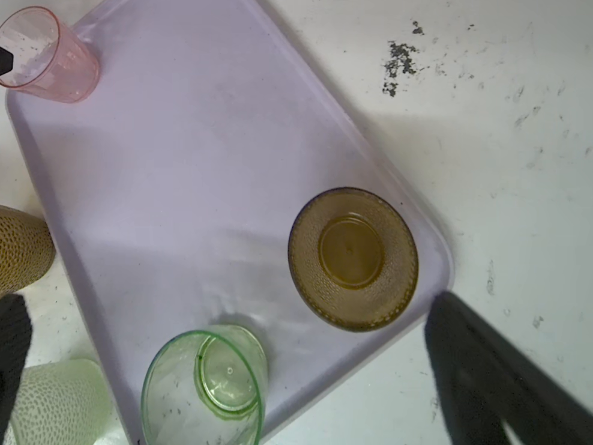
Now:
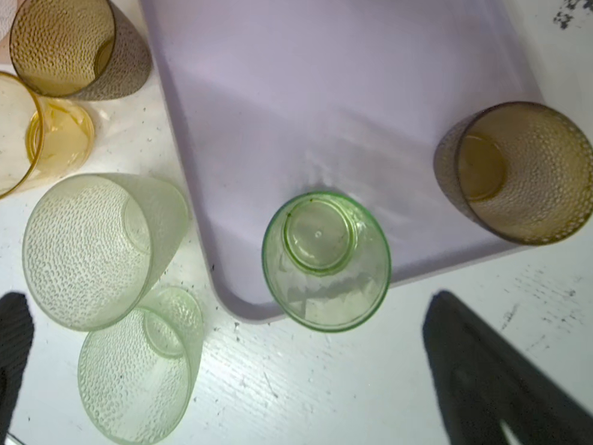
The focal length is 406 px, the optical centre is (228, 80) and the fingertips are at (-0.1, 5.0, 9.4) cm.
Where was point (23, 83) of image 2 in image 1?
out of view
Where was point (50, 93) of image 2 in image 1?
out of view
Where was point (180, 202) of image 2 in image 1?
[99, 376]
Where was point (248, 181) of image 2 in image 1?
[157, 333]
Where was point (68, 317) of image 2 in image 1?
out of view
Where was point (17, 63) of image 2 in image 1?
out of view
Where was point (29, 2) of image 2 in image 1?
out of view
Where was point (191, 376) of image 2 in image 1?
out of view
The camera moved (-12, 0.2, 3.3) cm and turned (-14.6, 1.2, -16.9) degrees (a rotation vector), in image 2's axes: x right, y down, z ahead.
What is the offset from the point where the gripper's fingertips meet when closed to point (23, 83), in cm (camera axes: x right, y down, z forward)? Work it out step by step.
Same point in image 1: out of view, so can't triangulate
Depth ≈ 26.7 cm
Right of the camera = (x − centre x) × depth / focal length = (23 − 228) × 26.7 / 406 = -13.5 cm
Down from the camera = (y − centre y) × depth / focal length = (83 − 80) × 26.7 / 406 = 0.2 cm
Offset = (right, down, depth) − fingertips = (-13.5, 0.2, 26.7) − (-0.1, 5.0, 9.4) = (-13.4, -4.8, 17.3) cm
Would closing now pinch that exact spot? no
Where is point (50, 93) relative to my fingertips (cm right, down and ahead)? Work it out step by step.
Same point in image 1: out of view, so can't triangulate
Depth ≈ 26.5 cm
Right of the camera = (x − centre x) × depth / focal length = (50 − 228) × 26.5 / 406 = -11.6 cm
Down from the camera = (y − centre y) × depth / focal length = (93 − 80) × 26.5 / 406 = 0.8 cm
Offset = (right, down, depth) − fingertips = (-11.6, 0.8, 26.5) − (-0.1, 5.0, 9.4) = (-11.5, -4.2, 17.1) cm
Would closing now pinch that exact spot? no
